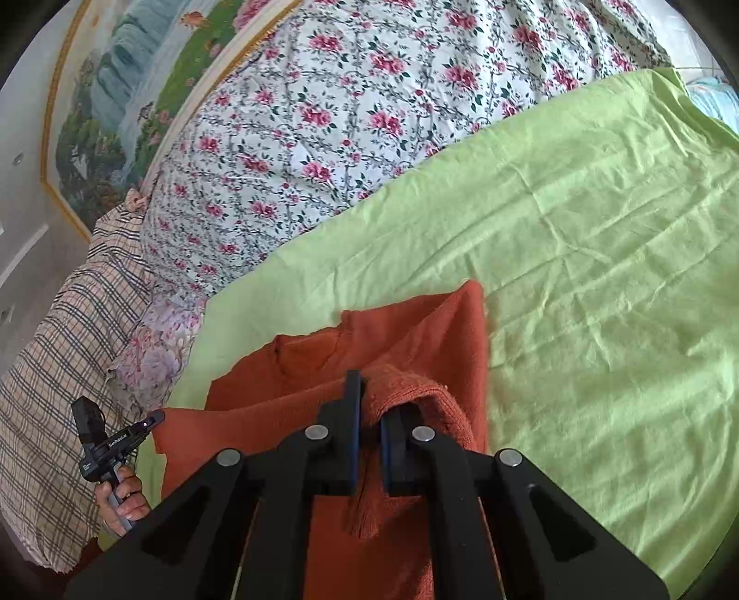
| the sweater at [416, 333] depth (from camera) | 0.23 m |
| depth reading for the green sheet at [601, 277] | 0.15 m |
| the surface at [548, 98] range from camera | 0.26 m |
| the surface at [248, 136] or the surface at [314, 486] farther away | the surface at [248, 136] |
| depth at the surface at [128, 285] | 0.64 m |
